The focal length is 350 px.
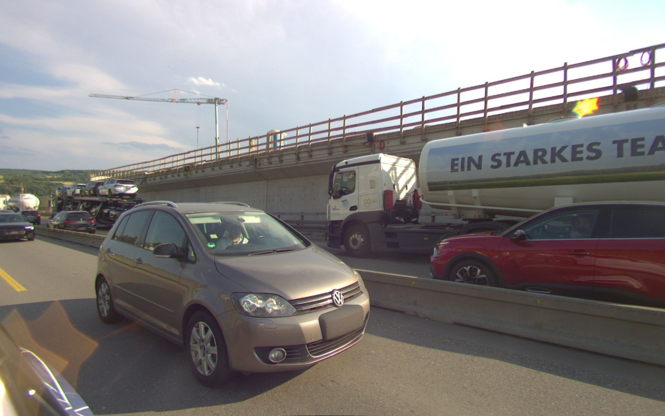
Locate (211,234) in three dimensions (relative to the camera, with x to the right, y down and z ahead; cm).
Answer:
(-172, 41, 514)

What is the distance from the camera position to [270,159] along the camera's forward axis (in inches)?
913

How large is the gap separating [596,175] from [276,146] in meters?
22.6

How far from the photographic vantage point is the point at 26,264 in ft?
33.2

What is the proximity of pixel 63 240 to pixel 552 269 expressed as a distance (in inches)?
832

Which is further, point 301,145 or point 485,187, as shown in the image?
point 301,145

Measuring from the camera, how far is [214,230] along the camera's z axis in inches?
210

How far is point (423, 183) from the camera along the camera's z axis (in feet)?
36.7

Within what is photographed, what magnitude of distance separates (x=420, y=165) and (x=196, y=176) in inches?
931

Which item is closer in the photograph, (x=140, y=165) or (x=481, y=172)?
(x=481, y=172)

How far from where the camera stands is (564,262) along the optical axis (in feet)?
14.5

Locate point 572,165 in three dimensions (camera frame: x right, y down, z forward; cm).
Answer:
(487, -79, 687)

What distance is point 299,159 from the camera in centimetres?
2133

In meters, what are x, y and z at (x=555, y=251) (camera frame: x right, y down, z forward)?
(2.98, 0.56, 4.52)

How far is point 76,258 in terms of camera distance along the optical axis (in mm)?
11330

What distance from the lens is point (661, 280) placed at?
3.86 meters

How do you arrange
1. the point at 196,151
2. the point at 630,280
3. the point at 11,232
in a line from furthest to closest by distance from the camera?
1. the point at 196,151
2. the point at 11,232
3. the point at 630,280

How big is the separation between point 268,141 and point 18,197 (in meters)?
49.7

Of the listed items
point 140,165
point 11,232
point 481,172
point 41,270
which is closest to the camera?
point 481,172

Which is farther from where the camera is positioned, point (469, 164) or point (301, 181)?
point (301, 181)

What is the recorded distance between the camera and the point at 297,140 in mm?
21353

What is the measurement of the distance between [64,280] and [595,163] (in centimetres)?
1125

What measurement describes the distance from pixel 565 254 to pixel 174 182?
33521 mm
